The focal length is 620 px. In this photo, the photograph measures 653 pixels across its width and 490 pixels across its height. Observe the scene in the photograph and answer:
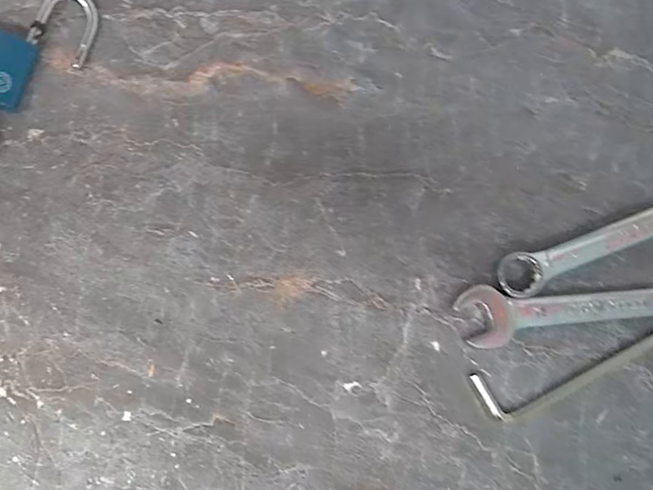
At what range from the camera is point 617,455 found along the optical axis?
1.225ft

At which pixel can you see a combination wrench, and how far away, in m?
[644,223], 0.384 m

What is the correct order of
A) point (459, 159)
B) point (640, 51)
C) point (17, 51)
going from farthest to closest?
point (640, 51)
point (459, 159)
point (17, 51)

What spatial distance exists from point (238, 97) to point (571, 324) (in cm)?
20.0

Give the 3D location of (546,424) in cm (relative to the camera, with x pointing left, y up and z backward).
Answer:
(-10.0, -8.3, -36.4)

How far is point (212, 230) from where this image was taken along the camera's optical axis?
32.1cm

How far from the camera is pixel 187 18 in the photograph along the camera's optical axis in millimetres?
327

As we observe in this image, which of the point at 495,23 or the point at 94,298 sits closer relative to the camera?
the point at 94,298

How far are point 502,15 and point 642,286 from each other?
14.9 centimetres

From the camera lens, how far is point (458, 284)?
35.8 centimetres

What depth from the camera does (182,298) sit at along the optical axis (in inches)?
12.31

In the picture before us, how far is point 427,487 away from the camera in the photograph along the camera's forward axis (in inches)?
13.48

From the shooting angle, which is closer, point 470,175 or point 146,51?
point 146,51

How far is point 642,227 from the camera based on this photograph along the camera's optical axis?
38.2 cm

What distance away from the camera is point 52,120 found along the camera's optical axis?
0.300 m

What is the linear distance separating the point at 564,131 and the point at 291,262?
159mm

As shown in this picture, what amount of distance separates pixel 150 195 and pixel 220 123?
5.2cm

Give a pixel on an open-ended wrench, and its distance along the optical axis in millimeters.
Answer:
(607, 306), 375 millimeters

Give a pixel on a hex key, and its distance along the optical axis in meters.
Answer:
(589,373), 0.369 meters

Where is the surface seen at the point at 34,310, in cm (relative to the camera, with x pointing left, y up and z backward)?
(14.6, -3.2, -28.8)
